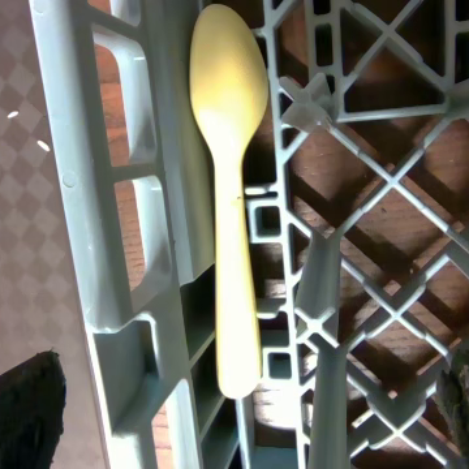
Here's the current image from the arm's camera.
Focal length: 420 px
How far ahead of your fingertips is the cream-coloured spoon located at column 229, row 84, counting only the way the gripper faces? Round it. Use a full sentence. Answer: The axial distance from the jaws to the cream-coloured spoon located at column 229, row 84 is 0.09 m.
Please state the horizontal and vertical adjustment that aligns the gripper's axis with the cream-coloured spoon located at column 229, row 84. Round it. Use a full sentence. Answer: The sideways and vertical offset from the gripper's axis to the cream-coloured spoon located at column 229, row 84 is 0.01 m left and 0.06 m up.
